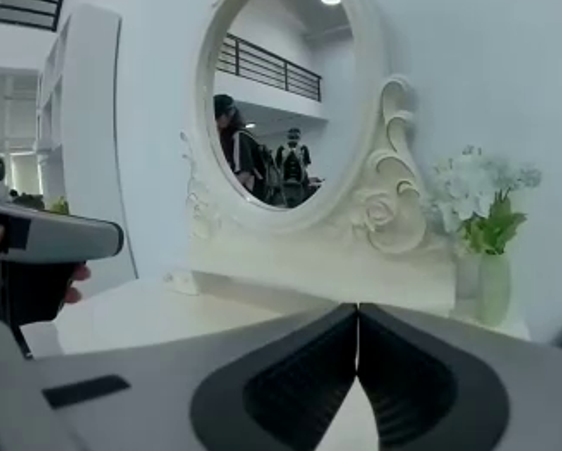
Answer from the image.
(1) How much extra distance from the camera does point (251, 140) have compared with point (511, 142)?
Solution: 33.2 centimeters
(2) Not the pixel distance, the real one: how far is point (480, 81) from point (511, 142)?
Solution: 11.8 centimeters
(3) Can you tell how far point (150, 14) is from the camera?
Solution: 81.8 centimeters
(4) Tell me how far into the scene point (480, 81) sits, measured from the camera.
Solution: 29.8 centimeters
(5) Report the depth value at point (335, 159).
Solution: 48.8 centimeters
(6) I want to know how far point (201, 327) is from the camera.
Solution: 54.0 centimeters
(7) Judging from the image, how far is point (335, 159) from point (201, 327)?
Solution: 43.2 centimeters
